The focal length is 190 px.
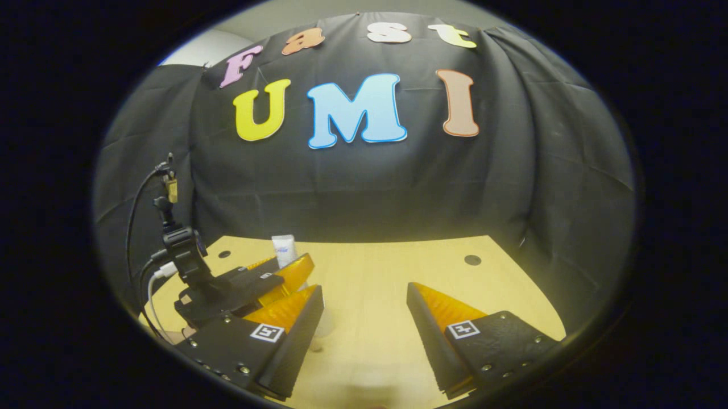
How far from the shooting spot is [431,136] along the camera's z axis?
513mm

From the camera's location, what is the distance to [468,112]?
0.452m

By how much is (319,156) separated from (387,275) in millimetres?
498

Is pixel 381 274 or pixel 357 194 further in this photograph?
pixel 357 194

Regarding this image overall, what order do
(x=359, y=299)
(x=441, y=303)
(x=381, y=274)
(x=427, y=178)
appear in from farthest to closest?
1. (x=427, y=178)
2. (x=381, y=274)
3. (x=359, y=299)
4. (x=441, y=303)

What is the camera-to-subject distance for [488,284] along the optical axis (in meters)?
0.335

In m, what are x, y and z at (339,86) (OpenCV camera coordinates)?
(-0.098, -0.524, 0.529)

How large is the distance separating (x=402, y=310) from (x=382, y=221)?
38.1 cm

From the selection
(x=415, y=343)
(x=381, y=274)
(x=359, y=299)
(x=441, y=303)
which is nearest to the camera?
(x=441, y=303)

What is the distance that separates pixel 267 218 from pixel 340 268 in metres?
0.475

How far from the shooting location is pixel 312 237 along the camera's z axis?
0.718 m

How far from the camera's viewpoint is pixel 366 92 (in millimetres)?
512

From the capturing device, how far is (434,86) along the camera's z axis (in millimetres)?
451

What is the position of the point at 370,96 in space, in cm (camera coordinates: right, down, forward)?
(1.7, -43.9, 51.5)

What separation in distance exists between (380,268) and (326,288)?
15.2cm

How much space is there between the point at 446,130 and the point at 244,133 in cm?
83.8

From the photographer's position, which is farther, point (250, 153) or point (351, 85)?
point (250, 153)

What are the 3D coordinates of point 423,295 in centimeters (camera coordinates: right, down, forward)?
(4.3, 7.3, 11.8)

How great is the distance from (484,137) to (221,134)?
1.164 meters

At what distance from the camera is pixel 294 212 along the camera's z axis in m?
0.700

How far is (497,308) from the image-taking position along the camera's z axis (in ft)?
0.840

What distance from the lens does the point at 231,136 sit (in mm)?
638
